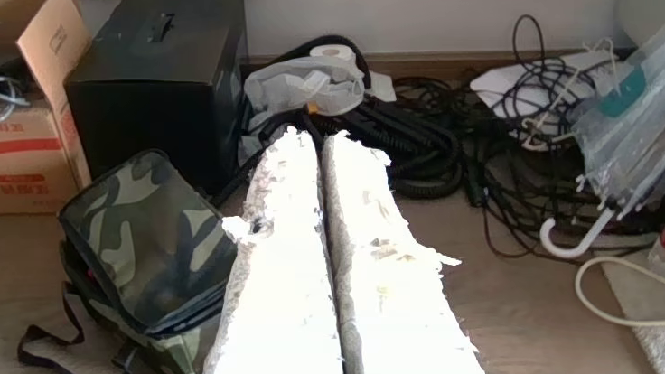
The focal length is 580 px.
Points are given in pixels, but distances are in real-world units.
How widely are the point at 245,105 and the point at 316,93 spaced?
14.4 centimetres

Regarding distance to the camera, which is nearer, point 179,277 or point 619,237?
point 179,277

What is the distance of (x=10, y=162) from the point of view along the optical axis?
3.080 ft

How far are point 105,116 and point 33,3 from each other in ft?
0.908

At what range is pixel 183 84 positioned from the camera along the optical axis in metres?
0.913

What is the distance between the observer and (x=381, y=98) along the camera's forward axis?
1293 mm

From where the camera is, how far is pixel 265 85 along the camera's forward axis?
115.0cm

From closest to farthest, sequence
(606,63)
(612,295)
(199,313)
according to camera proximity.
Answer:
(199,313), (612,295), (606,63)

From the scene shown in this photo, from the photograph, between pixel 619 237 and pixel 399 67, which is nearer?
pixel 619 237

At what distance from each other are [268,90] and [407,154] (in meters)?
0.297

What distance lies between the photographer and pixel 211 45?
3.302ft

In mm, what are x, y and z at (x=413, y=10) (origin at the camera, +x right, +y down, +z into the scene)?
(169, -379, 1286)

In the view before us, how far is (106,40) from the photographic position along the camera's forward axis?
101.3 cm

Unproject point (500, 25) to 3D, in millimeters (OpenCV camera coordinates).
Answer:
(360, -351, 1321)

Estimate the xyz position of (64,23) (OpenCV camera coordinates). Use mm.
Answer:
(-463, -283, 964)

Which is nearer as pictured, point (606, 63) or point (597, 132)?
point (597, 132)

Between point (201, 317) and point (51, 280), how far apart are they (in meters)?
0.384

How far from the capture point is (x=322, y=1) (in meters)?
1.258

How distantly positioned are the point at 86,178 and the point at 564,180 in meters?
0.872

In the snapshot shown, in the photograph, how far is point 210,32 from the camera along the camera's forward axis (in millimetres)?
1042

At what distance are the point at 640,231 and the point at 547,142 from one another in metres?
0.210

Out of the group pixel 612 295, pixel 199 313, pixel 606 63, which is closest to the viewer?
pixel 199 313

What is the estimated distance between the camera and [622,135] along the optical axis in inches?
33.96
